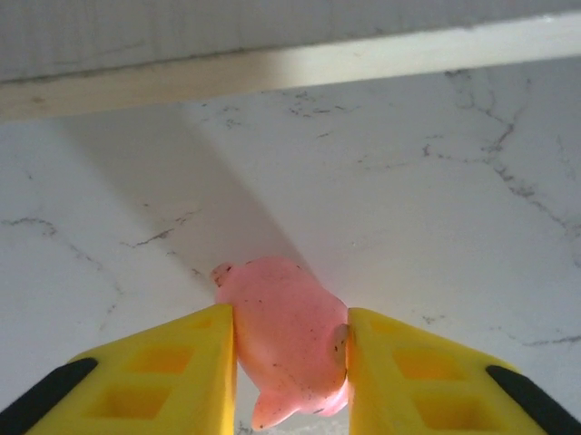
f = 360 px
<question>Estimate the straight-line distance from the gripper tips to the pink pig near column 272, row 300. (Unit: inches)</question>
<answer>0.4 inches</answer>
